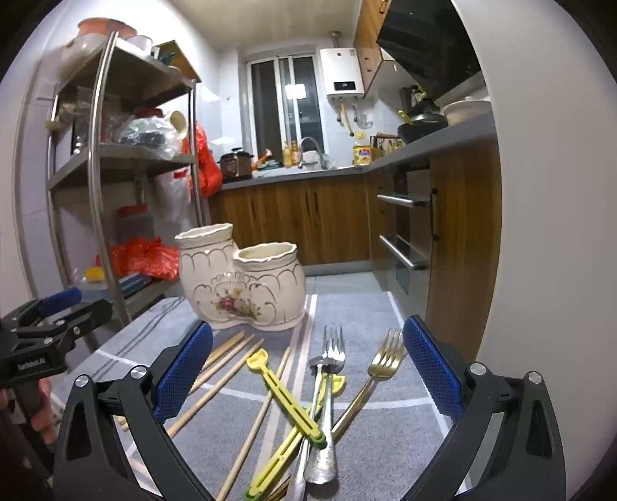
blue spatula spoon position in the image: not in the image
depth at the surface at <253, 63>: 1950 millimeters
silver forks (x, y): <326, 409>
